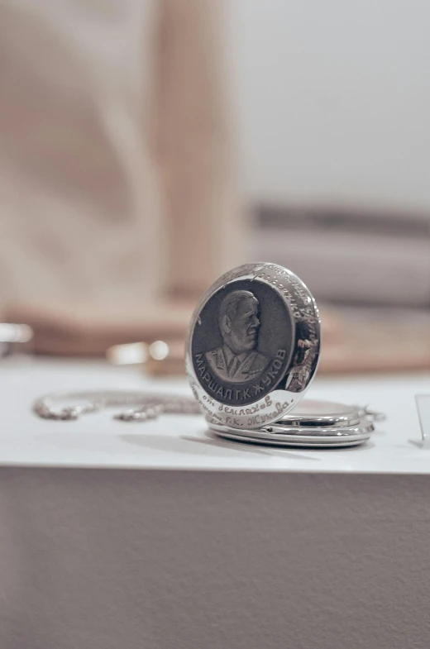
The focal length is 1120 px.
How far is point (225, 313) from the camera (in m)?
0.31
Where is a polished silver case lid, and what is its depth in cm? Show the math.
Location: (253, 345)
Edges: (233, 427), (274, 264)
Span in the image = sqrt((274 - 233)^2 + (427 - 264)^2) = 168 px
Real span ≈ 4.6 cm
Depth = focal length * real span / span in the image = 1120 * 4.6 / 168 = 30.7 cm
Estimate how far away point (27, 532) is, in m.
0.28
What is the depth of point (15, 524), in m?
0.28
